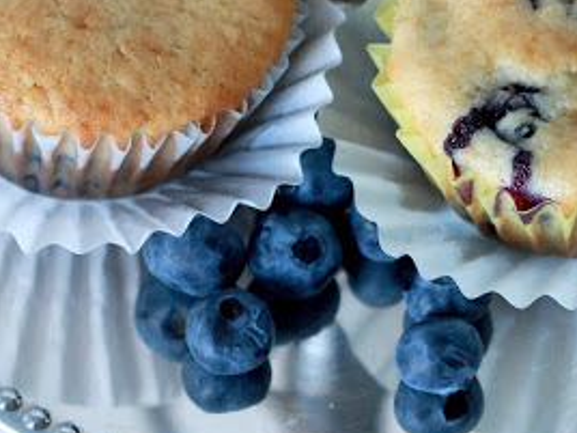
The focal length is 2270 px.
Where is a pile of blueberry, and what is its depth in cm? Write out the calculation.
Pixel: (304, 304)
Edges: (145, 261), (485, 347)
Span in pixels = √((485 − 145)² + (347 − 261)²) = 351 px
True span ≈ 5.8 cm
Depth = focal length × true span / span in pixels = 2270 × 5.8 / 351 = 37.5 cm
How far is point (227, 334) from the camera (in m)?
0.370
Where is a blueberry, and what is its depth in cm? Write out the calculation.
Pixel: (196, 257)
Edges: (145, 261), (246, 253)
Span in pixels = √((246 − 145)² + (261 − 253)²) = 101 px
True span ≈ 1.7 cm
Depth = focal length × true span / span in pixels = 2270 × 1.7 / 101 = 38.2 cm
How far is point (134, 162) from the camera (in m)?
0.382
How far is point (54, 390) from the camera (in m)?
0.371
